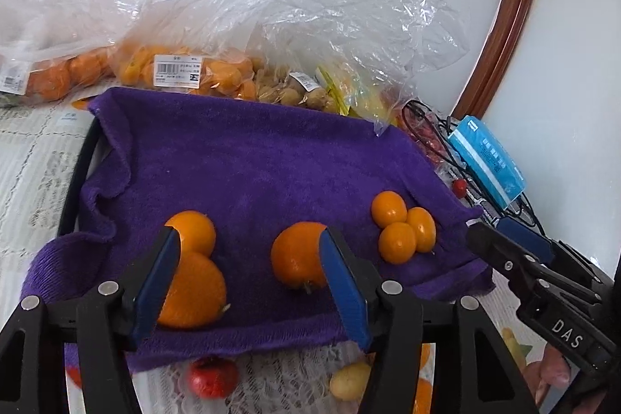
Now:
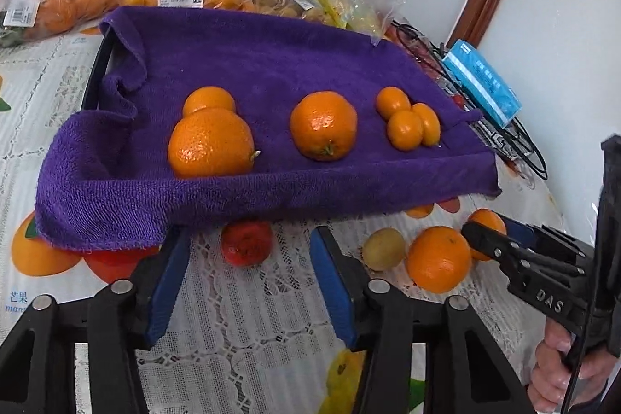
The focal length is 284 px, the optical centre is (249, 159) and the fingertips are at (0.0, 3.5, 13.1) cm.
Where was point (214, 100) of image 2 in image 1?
[191, 235]
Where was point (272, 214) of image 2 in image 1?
[242, 354]
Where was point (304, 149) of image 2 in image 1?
[283, 283]
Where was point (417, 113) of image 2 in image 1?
[412, 224]
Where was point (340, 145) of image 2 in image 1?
[319, 283]
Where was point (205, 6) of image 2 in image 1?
[201, 86]
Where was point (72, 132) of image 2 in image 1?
[48, 265]
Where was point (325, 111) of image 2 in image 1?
[305, 252]
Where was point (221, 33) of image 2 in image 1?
[214, 123]
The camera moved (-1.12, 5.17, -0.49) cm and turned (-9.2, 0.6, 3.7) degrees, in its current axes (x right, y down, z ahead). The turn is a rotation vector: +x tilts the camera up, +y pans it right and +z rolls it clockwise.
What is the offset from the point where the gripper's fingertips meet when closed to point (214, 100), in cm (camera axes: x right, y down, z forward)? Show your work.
Same point in image 1: (191, 235)
Lens distortion: small
With the camera's turn undone = (191, 235) rotated by (9.2, -0.6, -3.7) degrees = (193, 191)
Parallax in y = 191 − 100 = 91 px
Pixels from centre = 191 − 159 = 32 px
Depth = (focal length × move down − pixels from centre × move ahead) ÷ parallax = (284 × 5.17 − 32 × (-0.49)) ÷ 91 = (1468.28 − (-15.68)) ÷ 91 = 1483.96 ÷ 91 = 16.3 cm
Right of the camera = (x − centre x) × depth ÷ focal length = (214 − 249) × 16.3 ÷ 284 = -2.0 cm
Down from the camera = (y − centre y) × depth ÷ focal length = (100 − 159) × 16.3 ÷ 284 = -3.4 cm
From the fingertips = (right, down, depth) − fingertips = (-2.0, -3.4, 16.3) − (0.0, 3.5, 13.1) = (-2.0, -6.9, 3.2) cm
Between the fingers? no
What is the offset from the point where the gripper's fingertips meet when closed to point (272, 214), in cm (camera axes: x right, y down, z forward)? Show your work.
Same point in image 1: (242, 354)
Lens distortion: too large to triangulate
Depth ≈ 13.2 cm
Right of the camera = (x − centre x) × depth ÷ focal length = (272 − 249) × 13.2 ÷ 284 = 1.1 cm
Down from the camera = (y − centre y) × depth ÷ focal length = (214 − 159) × 13.2 ÷ 284 = 2.6 cm
From the fingertips = (right, down, depth) − fingertips = (1.1, 2.6, 13.2) − (0.0, 3.5, 13.1) = (1.1, -0.9, 0.1) cm
Between the fingers? yes
